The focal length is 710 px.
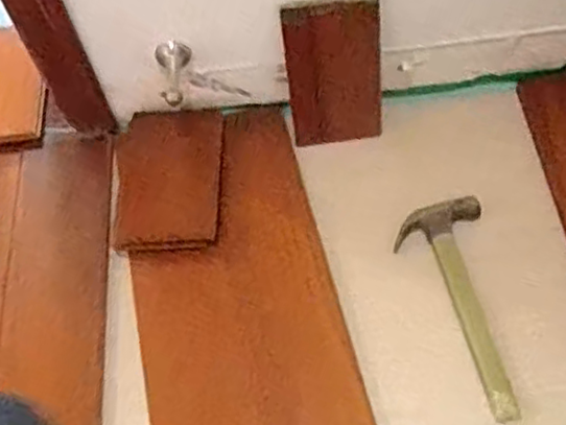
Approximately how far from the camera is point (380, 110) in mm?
1068

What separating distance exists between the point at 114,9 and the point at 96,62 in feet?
0.25

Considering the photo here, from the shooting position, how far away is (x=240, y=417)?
841 mm

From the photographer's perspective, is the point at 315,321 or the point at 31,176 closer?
the point at 315,321

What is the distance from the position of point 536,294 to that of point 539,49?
0.36m

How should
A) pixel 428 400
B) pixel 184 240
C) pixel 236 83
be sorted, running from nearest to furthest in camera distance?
pixel 428 400 → pixel 184 240 → pixel 236 83

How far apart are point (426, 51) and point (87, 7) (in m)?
0.47

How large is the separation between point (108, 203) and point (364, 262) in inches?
14.82

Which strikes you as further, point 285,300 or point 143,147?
point 143,147

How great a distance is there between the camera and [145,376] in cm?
86.8

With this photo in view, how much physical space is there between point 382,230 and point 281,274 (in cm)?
15.2

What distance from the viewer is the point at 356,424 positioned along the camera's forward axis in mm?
818

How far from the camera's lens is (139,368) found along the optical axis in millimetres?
874

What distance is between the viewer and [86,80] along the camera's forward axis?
102.3 centimetres

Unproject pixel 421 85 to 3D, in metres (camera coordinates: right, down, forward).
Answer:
(0.208, -0.191, 1.073)

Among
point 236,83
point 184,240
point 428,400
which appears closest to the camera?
point 428,400

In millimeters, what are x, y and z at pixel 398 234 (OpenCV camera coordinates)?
(156, 30, 962)

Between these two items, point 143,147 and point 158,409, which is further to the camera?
point 143,147

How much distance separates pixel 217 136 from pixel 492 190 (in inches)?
15.74

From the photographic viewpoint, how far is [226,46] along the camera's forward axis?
3.385 ft

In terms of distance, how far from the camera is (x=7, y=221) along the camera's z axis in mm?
1028

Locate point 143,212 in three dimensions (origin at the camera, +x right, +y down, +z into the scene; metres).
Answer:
(-0.189, 0.000, 0.973)

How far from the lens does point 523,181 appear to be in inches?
39.72
